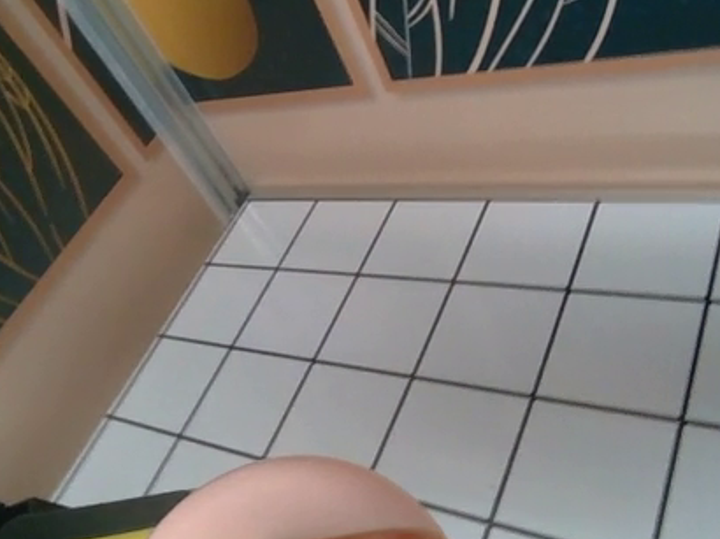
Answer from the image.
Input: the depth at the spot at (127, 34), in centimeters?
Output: 72.8 cm.
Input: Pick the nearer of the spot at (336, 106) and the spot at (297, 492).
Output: The spot at (297, 492).
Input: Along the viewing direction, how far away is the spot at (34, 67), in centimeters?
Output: 67.0 cm.
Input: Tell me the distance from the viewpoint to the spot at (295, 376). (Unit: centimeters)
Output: 61.0 cm.
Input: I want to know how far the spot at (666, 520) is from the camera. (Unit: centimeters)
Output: 41.2 cm.
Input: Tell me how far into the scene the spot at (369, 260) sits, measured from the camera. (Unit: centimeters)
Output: 67.4 cm.
